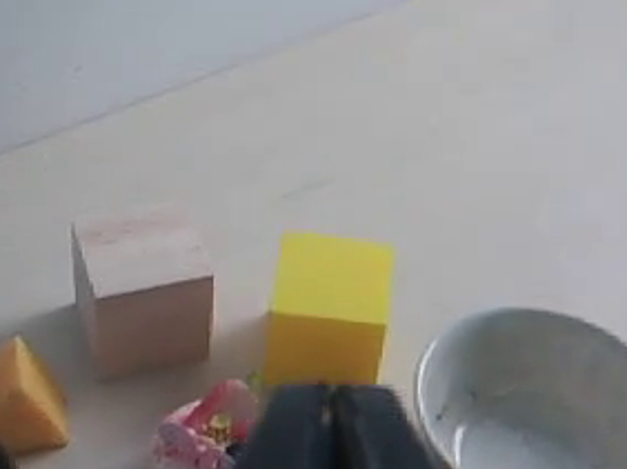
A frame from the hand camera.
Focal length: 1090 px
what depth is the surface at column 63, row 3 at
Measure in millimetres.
Approx. 677 millimetres.

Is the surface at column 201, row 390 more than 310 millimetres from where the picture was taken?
Yep.

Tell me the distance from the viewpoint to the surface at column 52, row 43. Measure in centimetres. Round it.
Approx. 69 centimetres.

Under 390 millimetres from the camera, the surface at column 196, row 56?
Nope.

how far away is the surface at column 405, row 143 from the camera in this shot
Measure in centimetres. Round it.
Approx. 76 centimetres.

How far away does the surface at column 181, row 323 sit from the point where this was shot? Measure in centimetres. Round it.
Approx. 57 centimetres.

